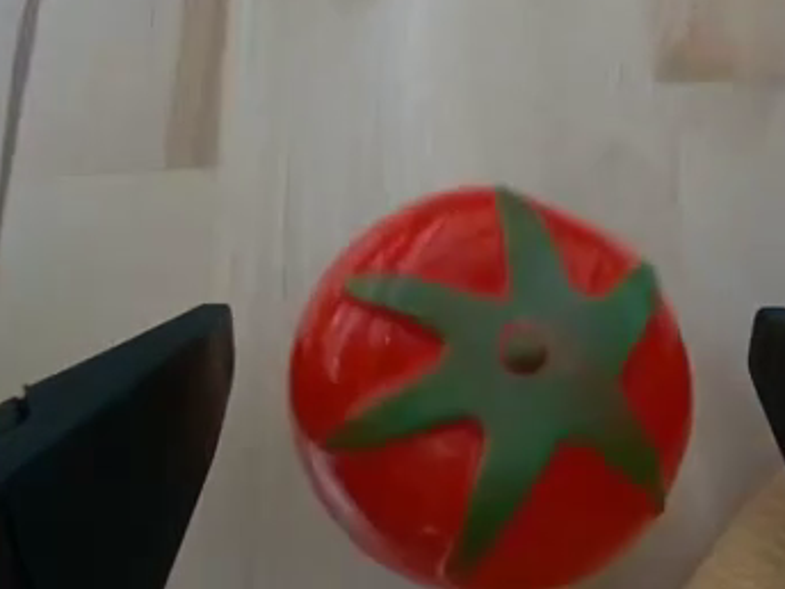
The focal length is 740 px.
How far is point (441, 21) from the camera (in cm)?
17.5
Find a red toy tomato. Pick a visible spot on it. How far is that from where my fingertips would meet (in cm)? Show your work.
Where the fingertips would meet: at (497, 337), depth ≈ 11.0 cm
Red toy tomato: at (491, 375), depth ≈ 9.4 cm
Ahead = object depth - fingertip depth = 9.4 - 11.0 = -1.6 cm
Right of the fingertips ≈ -0.2 cm
Down from the fingertips ≈ 0.2 cm
Straight-line distance = sqrt(ahead^2 + right^2 + down^2) = sqrt((-1.6)^2 + (-0.2)^2 + 0.2^2) = 1.6 cm
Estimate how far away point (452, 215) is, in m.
0.107
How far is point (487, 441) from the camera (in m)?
0.091
